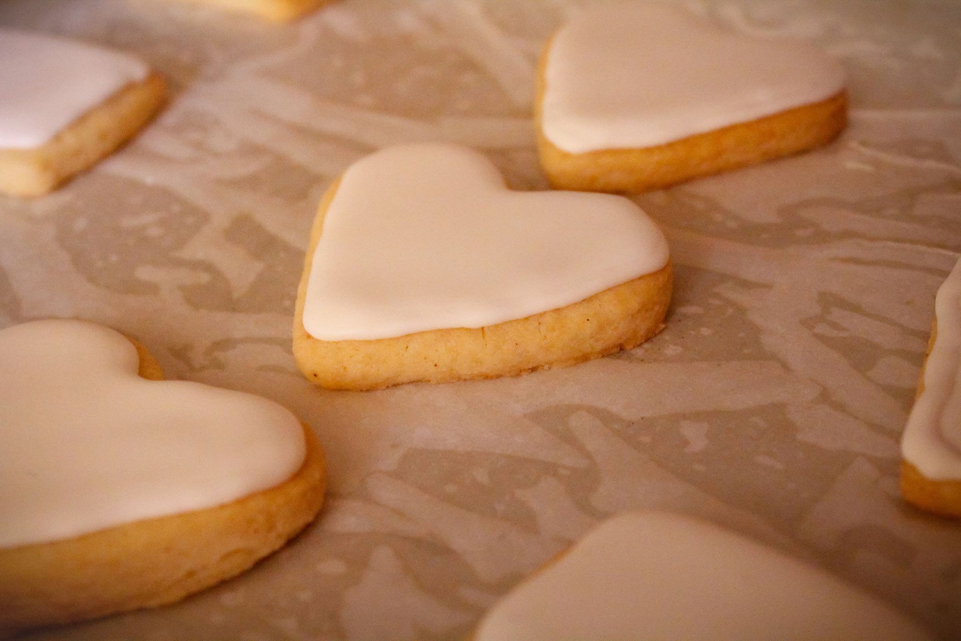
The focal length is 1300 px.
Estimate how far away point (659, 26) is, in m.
0.301
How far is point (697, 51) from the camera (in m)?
0.290
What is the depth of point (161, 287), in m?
0.265
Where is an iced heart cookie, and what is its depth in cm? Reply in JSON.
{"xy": [469, 274], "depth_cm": 23.6}
